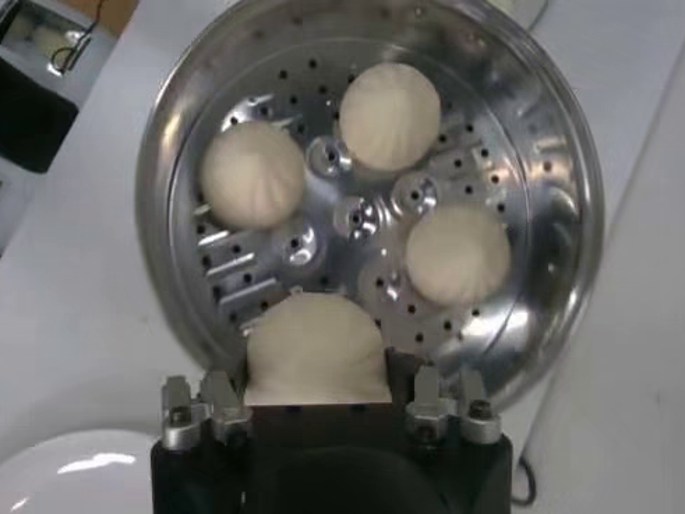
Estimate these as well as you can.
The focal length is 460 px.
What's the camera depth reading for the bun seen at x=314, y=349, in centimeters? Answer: 22.9 cm
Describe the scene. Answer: A round metal steamer tray with holes sits on a pale surface, with three pleated buns resting in it. A fourth bun is at the black gripper at the bottom of the view. Part of a shiny white dish shows at the lower left, and some dark equipment is at the upper left.
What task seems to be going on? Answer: Moving buns with a gripper
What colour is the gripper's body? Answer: The gripper's body is black.
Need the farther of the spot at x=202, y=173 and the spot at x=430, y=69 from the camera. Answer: the spot at x=430, y=69
